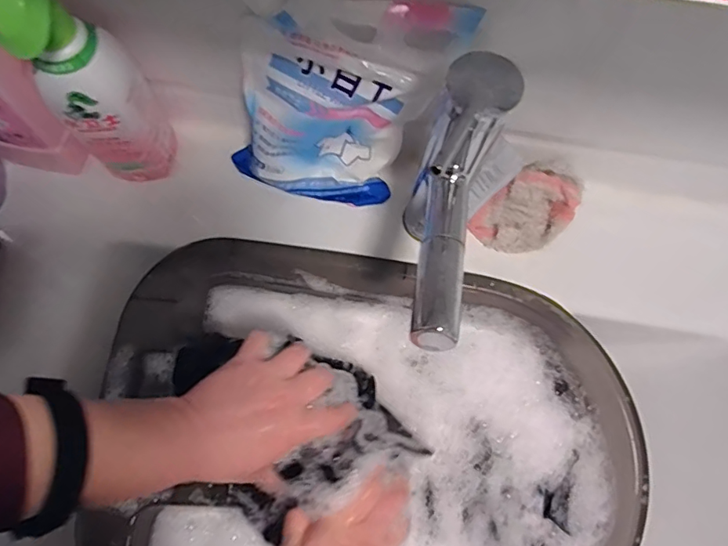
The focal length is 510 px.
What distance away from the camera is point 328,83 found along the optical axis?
0.399 m

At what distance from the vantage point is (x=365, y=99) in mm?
400

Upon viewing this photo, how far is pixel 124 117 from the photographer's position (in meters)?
0.394

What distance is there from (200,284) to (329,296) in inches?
4.92

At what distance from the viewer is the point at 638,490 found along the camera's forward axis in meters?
0.455

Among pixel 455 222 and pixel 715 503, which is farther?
pixel 715 503

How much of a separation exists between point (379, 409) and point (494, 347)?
0.132 metres

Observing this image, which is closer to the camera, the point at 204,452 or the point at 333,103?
the point at 204,452

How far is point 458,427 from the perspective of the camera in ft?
1.608

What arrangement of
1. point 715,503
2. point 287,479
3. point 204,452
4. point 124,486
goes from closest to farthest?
1. point 124,486
2. point 204,452
3. point 287,479
4. point 715,503

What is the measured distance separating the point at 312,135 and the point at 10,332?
0.311 metres

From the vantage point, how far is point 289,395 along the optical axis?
0.397 metres

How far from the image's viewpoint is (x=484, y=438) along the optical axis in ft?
1.574

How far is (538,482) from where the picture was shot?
47.9cm

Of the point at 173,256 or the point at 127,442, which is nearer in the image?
the point at 127,442

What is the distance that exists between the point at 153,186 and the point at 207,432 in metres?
0.263

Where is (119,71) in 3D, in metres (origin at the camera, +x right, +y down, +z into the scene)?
(-0.184, -0.151, 0.375)

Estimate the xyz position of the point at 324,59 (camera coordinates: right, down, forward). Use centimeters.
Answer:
(-3.0, -16.4, 39.1)

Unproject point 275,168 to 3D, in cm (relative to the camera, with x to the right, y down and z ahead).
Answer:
(-8.1, -9.5, 46.0)

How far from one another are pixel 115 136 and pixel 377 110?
0.216 m

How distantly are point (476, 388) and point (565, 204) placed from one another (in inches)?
7.54

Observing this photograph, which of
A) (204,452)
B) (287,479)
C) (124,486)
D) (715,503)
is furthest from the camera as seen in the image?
(715,503)

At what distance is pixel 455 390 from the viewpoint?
0.504 metres
